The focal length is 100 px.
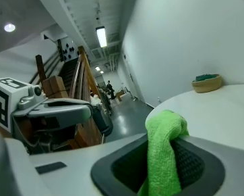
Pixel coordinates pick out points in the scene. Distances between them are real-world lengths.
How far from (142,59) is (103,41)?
61.45 inches

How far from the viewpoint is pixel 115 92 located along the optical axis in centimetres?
492.4

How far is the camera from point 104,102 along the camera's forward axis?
11.982 feet

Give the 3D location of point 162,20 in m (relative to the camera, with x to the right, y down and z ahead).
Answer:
(0.390, -0.849, 0.854)

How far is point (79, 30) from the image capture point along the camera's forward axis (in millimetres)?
2375

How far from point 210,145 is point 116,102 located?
4.870 m

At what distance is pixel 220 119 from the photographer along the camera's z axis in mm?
276

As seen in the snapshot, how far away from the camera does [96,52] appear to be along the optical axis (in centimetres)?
397.1

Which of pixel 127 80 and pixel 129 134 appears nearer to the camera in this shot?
pixel 129 134

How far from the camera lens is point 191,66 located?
0.741 meters

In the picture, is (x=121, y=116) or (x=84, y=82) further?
(x=121, y=116)

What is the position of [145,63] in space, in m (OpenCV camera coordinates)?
(0.449, -0.673, 1.895)

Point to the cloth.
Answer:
[162, 177]

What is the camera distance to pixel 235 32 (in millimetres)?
249

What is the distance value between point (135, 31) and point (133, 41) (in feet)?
1.044

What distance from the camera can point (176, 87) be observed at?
3.823 feet

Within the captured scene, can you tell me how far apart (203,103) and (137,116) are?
7.992 ft
